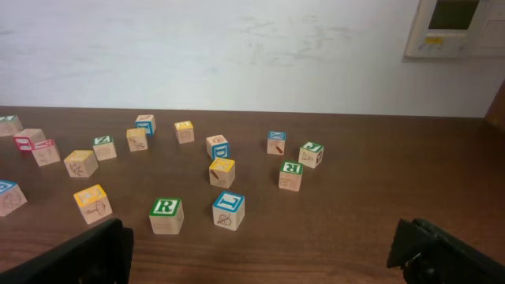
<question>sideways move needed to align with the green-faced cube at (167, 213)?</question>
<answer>9.6 cm to the left</answer>
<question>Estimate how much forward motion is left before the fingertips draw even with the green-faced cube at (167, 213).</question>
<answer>roughly 16.0 cm</answer>
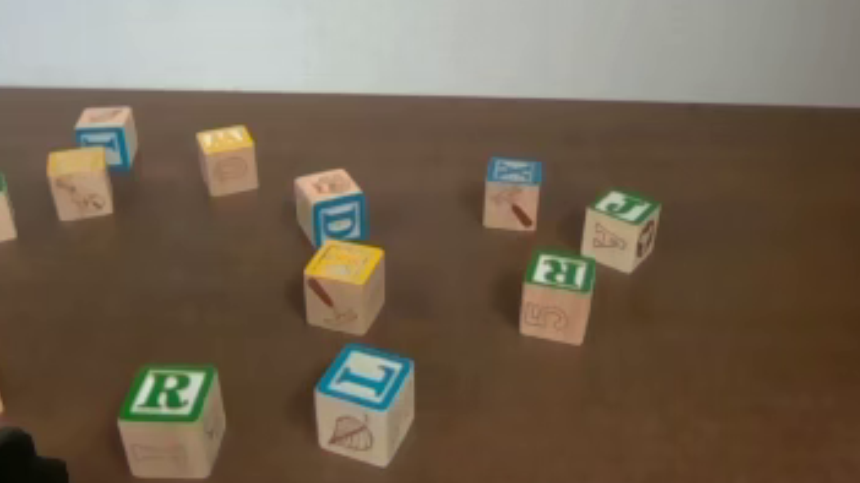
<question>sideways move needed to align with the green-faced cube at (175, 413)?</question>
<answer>9.6 cm to the left</answer>
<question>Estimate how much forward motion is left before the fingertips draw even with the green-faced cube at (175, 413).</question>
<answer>roughly 16.0 cm</answer>
